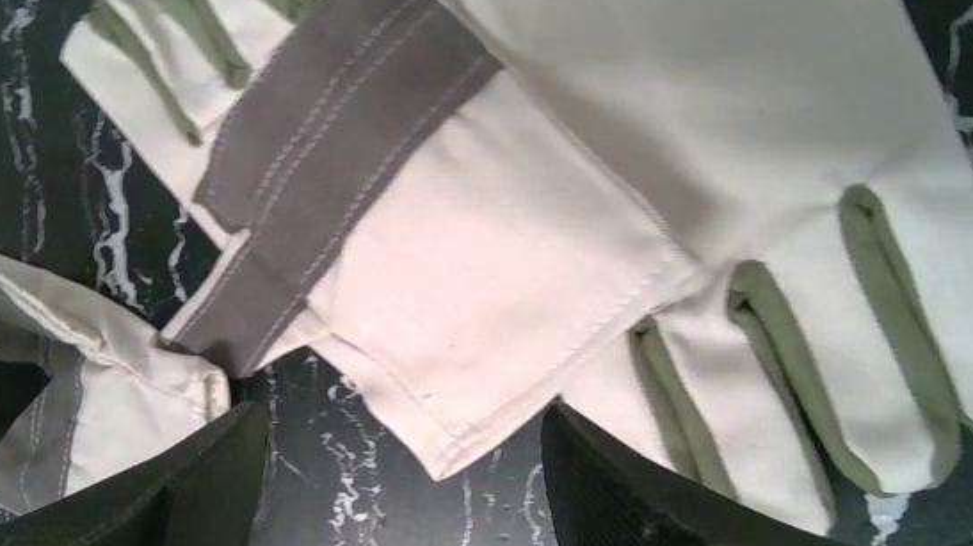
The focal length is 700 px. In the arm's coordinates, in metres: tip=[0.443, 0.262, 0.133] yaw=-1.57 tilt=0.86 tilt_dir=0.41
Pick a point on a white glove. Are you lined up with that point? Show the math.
White glove: pixel (507, 255)
Where the gripper would land if lowered straight down: (530, 359)
Error right in the image ≈ -0.006 m
Error up in the image ≈ 0.035 m
Image right, in the arm's axes = (cos(yaw), sin(yaw)) = (cos(-1.57), sin(-1.57)) = (0.001, -1.000)
Image up, in the arm's axes = (-sin(yaw), cos(yaw)) = (1.000, 0.001)
Move = error right · image right + error up · image up = -0.006 · (0.001, -1.000) + 0.035 · (1.000, 0.001) = (0.035, 0.006) m
New position = tip + move = (0.443, 0.262) + (0.035, 0.006) = (0.478, 0.268) m
Length of the move = √(0.035² + 0.006²) = 0.036 m
Lined up (within 0.02 m)? 0.036 ≥ 0.02, so no
